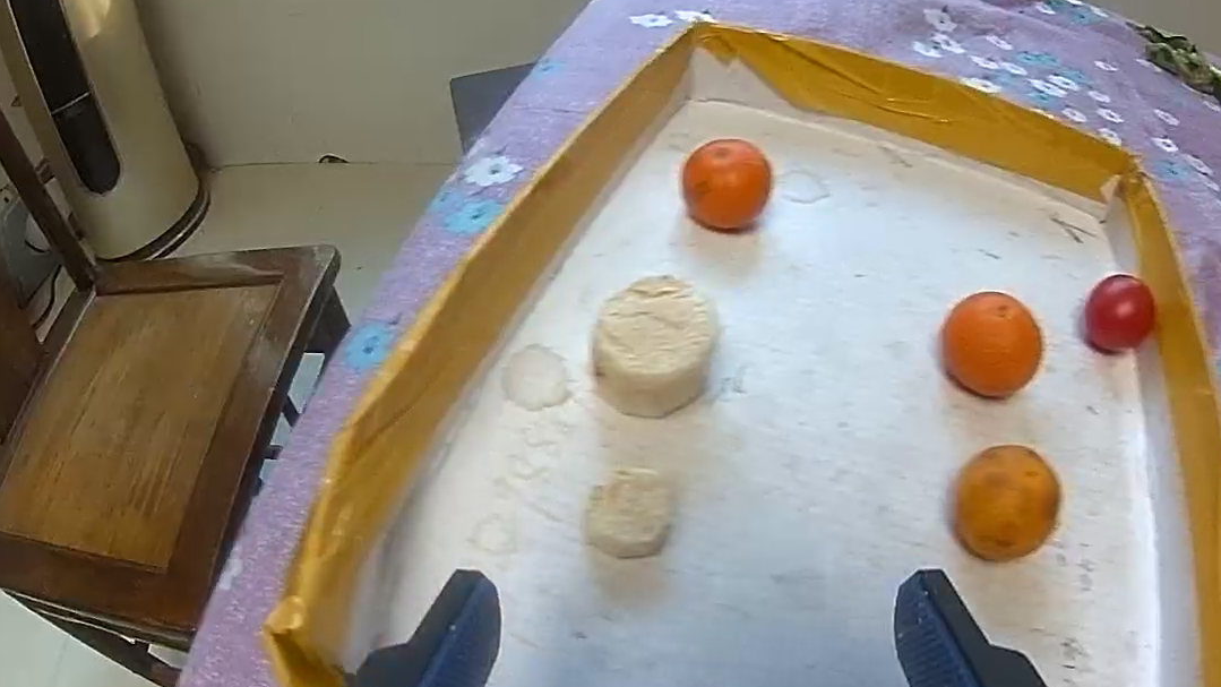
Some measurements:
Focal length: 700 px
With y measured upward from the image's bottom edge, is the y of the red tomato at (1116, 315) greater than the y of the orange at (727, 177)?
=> No
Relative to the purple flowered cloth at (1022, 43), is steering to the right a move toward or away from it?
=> Toward
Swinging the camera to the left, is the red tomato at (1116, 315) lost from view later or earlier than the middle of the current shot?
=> Earlier
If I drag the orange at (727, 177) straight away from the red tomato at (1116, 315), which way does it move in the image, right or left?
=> Left
